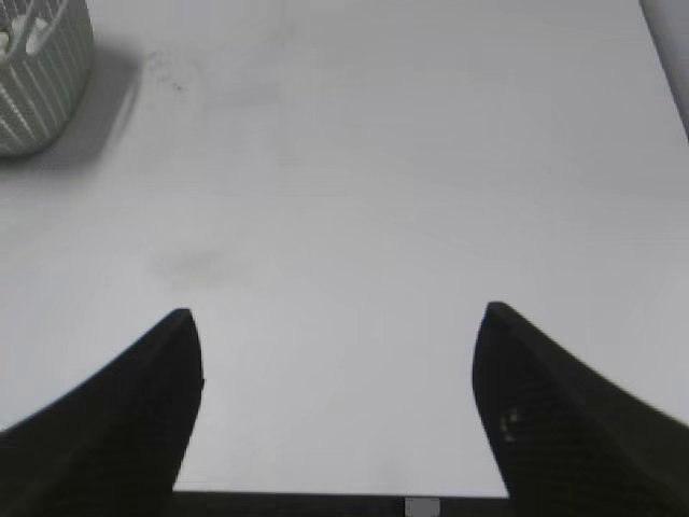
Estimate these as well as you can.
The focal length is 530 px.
whether point [523, 476] is farther from the viewer than the basket at [38, 75]
(1) No
(2) Yes
(1)
Can you tell how far point [6, 159] is from the camera?
(1) 429 mm
(2) 291 mm
(1)
Please report the distance between the lens and point [591, 128].
(1) 239 mm
(2) 427 mm
(2)
If I'm looking through this camera, how far away is point [352, 403]?
(1) 316 mm
(2) 667 mm
(1)
How do point [237, 249] and point [502, 403] compare, which is closer to the camera?
(1) point [237, 249]
(2) point [502, 403]
(2)
What's the camera depth reading for point [238, 210]?
(1) 883 mm
(2) 586 mm
(3) 389 mm
(3)
Give the 3D distance separating the basket at [38, 75] and point [237, 249].
(1) 86 mm
(2) 183 mm
(3) 125 mm
(4) 59 mm
(2)
